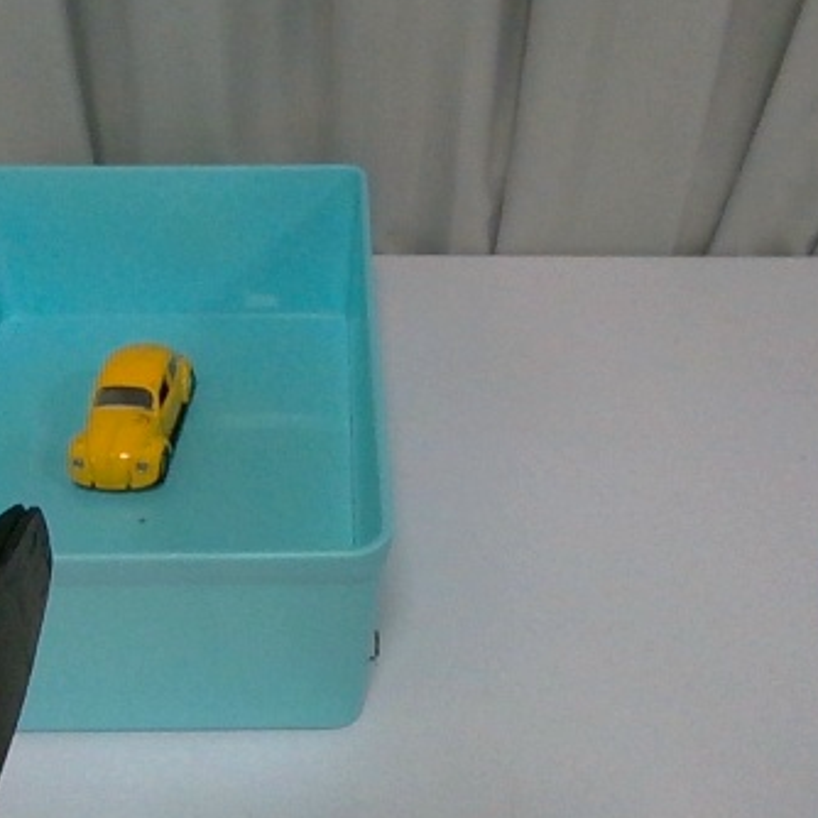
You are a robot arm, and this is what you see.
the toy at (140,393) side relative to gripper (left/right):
left
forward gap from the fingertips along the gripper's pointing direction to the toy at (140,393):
313 millimeters
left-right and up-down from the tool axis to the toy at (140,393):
105 millimeters to the left, then 204 millimeters down
